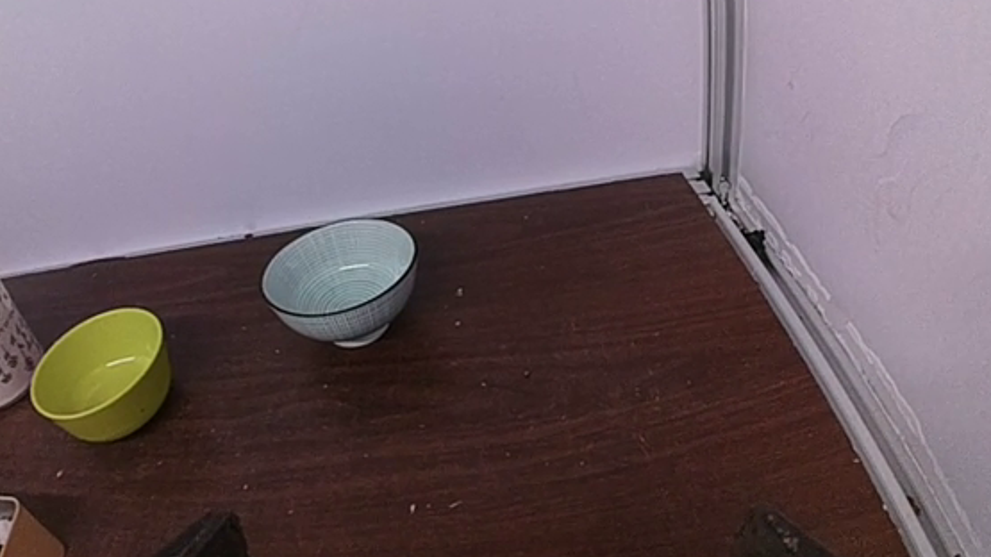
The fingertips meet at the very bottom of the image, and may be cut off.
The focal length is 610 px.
<question>How far does the hand need to go straight ahead to be even with the small pale bowl at column 343, row 279? I need it in inches.</question>
<answer>13.1 in</answer>
<question>What's the z-distance of the green bowl at column 100, row 382 from the camera? I need it in inches.</question>
<answer>15.7 in</answer>
<question>For alignment with the small pale bowl at column 343, row 279, what lateral step should the arm take? I need it in inches.</question>
<answer>4.1 in to the left</answer>
